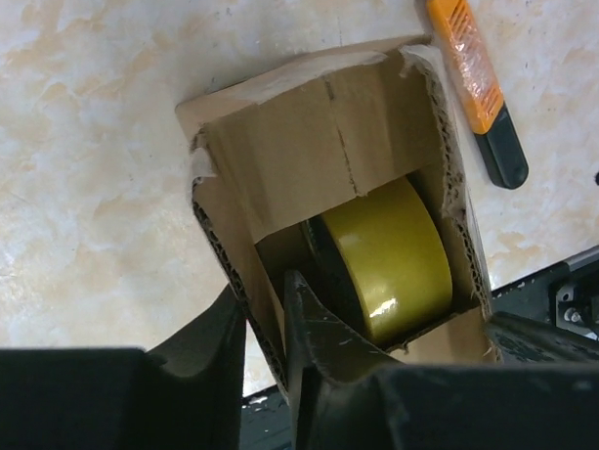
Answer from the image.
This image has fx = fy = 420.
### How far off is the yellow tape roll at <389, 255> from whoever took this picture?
163 mm.

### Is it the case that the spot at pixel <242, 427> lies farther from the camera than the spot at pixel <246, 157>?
Yes.

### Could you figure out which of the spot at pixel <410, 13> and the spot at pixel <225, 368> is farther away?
The spot at pixel <410, 13>.

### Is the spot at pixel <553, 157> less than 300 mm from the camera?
No.

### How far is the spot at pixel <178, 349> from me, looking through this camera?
79 mm.

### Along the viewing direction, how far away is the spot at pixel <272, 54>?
255 mm.

